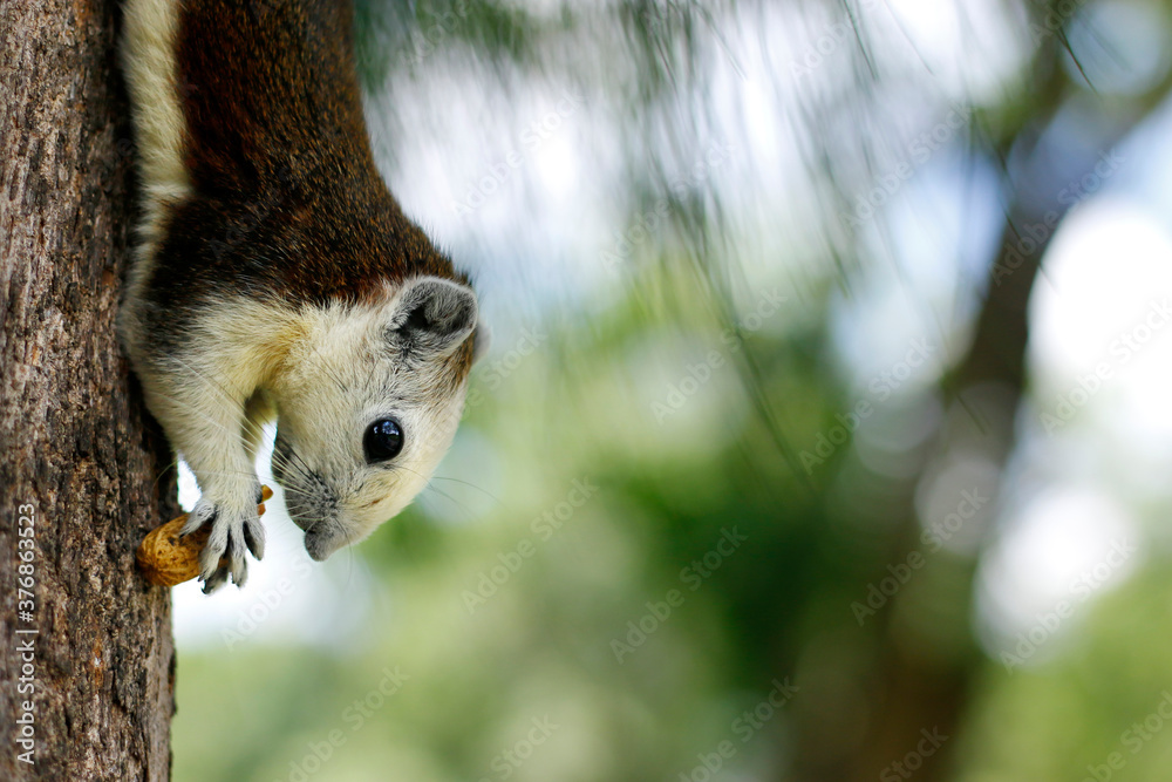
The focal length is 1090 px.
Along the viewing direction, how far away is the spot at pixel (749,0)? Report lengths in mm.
It's about 200 mm away.
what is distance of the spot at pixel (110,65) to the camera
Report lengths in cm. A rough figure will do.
About 23 cm.
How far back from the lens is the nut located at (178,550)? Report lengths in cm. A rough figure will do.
Approximately 21 cm.
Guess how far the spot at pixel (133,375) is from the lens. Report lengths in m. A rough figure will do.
It's about 0.22 m away.
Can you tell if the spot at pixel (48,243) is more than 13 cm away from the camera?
Yes.
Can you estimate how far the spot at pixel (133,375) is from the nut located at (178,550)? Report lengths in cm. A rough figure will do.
Best guess: 4 cm.
